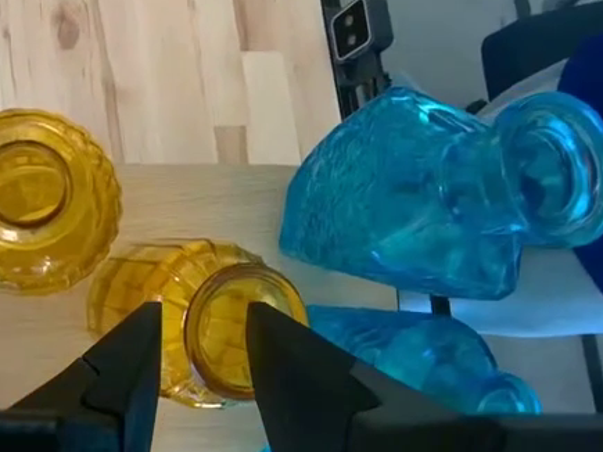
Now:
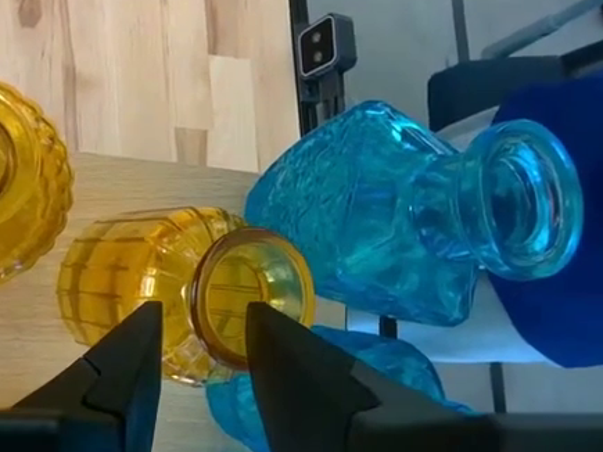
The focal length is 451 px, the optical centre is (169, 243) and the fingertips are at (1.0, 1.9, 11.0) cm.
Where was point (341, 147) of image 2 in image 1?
[369, 136]
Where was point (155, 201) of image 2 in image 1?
[198, 202]
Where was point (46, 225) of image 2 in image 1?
[101, 234]
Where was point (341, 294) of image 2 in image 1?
[383, 275]
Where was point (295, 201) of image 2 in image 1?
[331, 190]
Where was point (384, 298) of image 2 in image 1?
[424, 277]
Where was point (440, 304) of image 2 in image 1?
[485, 278]
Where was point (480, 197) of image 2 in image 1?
[503, 174]
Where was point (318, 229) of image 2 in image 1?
[352, 215]
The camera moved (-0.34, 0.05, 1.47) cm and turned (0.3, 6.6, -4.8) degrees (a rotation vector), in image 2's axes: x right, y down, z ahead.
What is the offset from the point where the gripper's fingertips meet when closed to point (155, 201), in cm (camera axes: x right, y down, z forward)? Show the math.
Match in image 1: (198, 202)
Lens distortion: small
Without the rotation = (198, 202) rotated by (-0.3, -6.6, 4.8) degrees = (149, 205)
Disparity in x = 149 - 155 = -6 px, too small to triangulate
Estimated depth ≈ 22.3 cm
Right of the camera = (x - centre x) · depth / focal length = (155 - 169) · 22.3 / 451 = -0.7 cm
Down from the camera = (y - centre y) · depth / focal length = (201 - 243) · 22.3 / 451 = -2.1 cm
Offset = (right, down, depth) - fingertips = (-0.7, -2.1, 22.3) - (1.0, 1.9, 11.0) = (-1.7, -4.0, 11.3) cm
Is that point where the fingertips would close? no
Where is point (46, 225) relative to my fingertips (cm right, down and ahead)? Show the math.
Match in image 1: (101, 234)
Lens distortion: small
Without the rotation = (101, 234) rotated by (-0.3, -6.6, 4.8) degrees = (48, 228)
Disparity in y = 228 - 225 = 3 px, too small to triangulate
Estimated depth ≈ 11.8 cm
Right of the camera = (x - centre x) · depth / focal length = (46 - 169) · 11.8 / 451 = -3.2 cm
Down from the camera = (y - centre y) · depth / focal length = (225 - 243) · 11.8 / 451 = -0.5 cm
Offset = (right, down, depth) - fingertips = (-3.2, -0.5, 11.8) - (1.0, 1.9, 11.0) = (-4.2, -2.4, 0.8) cm
Is that point where the fingertips would close? no
